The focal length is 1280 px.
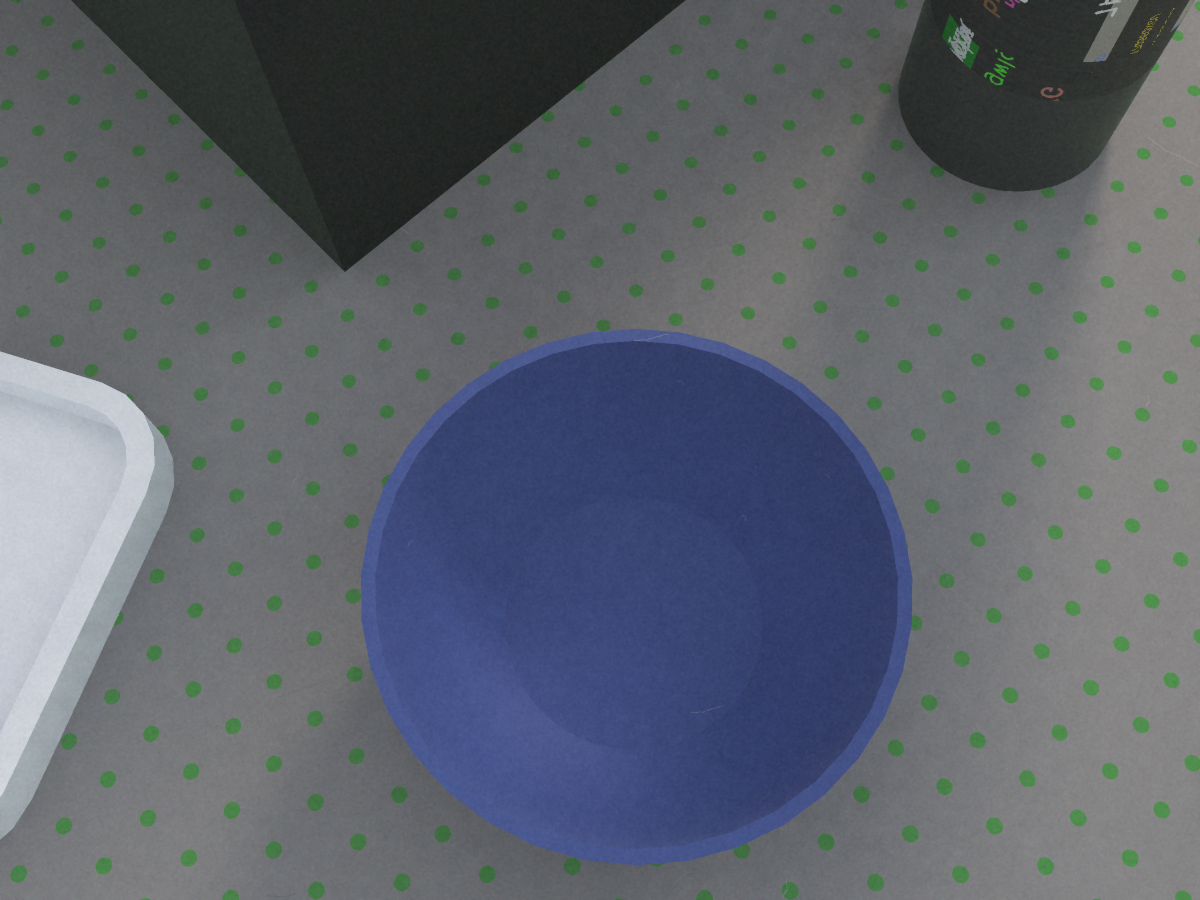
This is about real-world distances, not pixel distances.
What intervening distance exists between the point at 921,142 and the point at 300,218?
6.66 inches

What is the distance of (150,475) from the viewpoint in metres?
0.306

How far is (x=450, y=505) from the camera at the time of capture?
0.960 ft

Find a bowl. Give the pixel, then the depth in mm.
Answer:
[636,596], 304 mm

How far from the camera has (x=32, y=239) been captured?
0.347 metres

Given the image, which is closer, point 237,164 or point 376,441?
point 376,441

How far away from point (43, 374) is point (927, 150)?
9.38 inches

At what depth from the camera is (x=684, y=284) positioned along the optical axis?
339mm

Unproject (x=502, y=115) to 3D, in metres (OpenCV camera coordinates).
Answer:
(-0.026, -0.090, 0.344)

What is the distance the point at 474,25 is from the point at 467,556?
0.126 m

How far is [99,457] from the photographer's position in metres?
0.320

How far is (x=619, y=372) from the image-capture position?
0.295 meters

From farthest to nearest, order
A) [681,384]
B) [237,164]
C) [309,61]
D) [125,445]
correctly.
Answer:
[237,164], [125,445], [681,384], [309,61]

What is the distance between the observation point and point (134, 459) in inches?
12.10

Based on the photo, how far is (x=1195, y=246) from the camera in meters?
0.341

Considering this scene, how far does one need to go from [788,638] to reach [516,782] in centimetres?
7.1

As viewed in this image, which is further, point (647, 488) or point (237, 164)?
point (237, 164)

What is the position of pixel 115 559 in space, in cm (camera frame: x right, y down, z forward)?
(-11.3, 2.6, 29.9)
